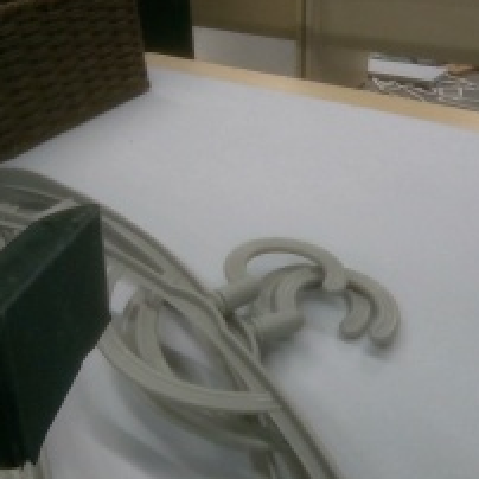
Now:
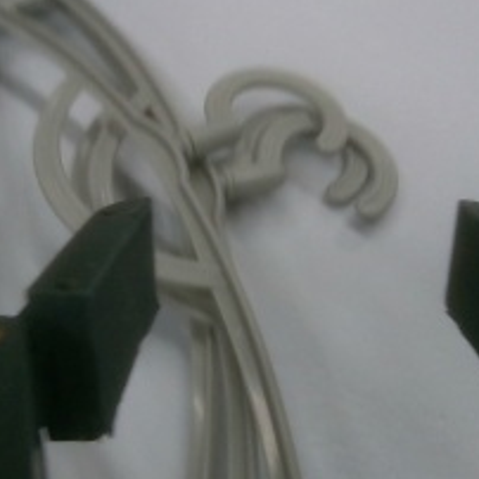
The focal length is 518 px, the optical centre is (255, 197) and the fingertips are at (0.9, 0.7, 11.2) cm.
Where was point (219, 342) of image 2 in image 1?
[281, 464]
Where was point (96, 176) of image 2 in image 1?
[143, 343]
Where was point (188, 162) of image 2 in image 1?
[222, 314]
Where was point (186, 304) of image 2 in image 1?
[244, 435]
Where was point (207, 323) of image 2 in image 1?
[266, 449]
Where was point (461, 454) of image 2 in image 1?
out of view
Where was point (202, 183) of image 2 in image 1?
[237, 333]
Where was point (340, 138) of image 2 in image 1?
[341, 281]
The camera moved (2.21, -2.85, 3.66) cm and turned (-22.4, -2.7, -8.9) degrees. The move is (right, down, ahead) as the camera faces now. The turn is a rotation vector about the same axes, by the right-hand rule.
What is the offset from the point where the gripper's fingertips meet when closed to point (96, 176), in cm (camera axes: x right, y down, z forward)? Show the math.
In image 1: (143, 343)
Lens distortion: small
Corrected for the turn = (143, 343) rotated by (22.4, 2.7, 8.9) degrees = (166, 120)
Parallax in x = 166 - 96 = 70 px
Pixels from centre = 166 - 255 = -89 px
Depth = (focal length * move right - pixels from centre * move ahead) / parallax = (518 * 2.21 - (-89) * 3.66) / 70 = (1144.78 - (-325.74)) / 70 = 1470.52 / 70 = 21.0 cm
Right of the camera = (x - centre x) * depth / focal length = (96 - 255) * 21.0 / 518 = -6.4 cm
Down from the camera = (y - centre y) * depth / focal length = (176 - 197) * 21.0 / 518 = -0.9 cm
From the fingertips = (right, down, depth) - fingertips = (-6.4, -0.9, 21.0) - (0.9, 0.7, 11.2) = (-7.3, -1.6, 9.8) cm
Between the fingers? no
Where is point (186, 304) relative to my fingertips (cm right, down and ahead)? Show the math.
In image 1: (244, 435)
Lens distortion: small
Corrected for the turn = (244, 435) rotated by (22.4, 2.7, 8.9) degrees = (250, 216)
Parallax in y = 216 - 304 = -88 px
Pixels from centre = 216 - 197 = 19 px
Depth = (focal length * move down - pixels from centre * move ahead) / parallax = (518 * (-2.85) - 19 * 3.66) / (-88) = (-1476.3 - 69.54) / (-88) = -1545.84 / (-88) = 17.6 cm
Right of the camera = (x - centre x) * depth / focal length = (186 - 255) * 17.6 / 518 = -2.3 cm
Down from the camera = (y - centre y) * depth / focal length = (304 - 197) * 17.6 / 518 = 3.6 cm
From the fingertips = (right, down, depth) - fingertips = (-2.3, 3.6, 17.6) - (0.9, 0.7, 11.2) = (-3.2, 2.9, 6.4) cm
Between the fingers? no
